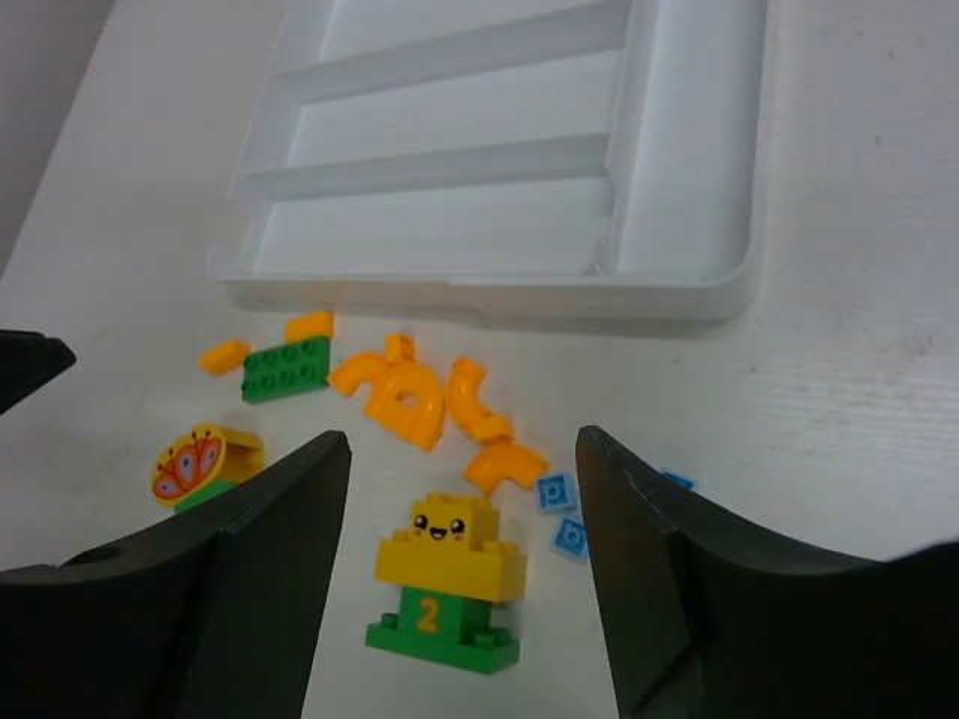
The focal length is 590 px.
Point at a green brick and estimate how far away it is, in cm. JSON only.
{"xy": [294, 367], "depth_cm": 36.3}
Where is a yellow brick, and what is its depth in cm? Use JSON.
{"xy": [310, 325], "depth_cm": 36.7}
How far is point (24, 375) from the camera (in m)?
0.238
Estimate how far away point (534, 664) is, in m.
0.264
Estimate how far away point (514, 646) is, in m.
0.257
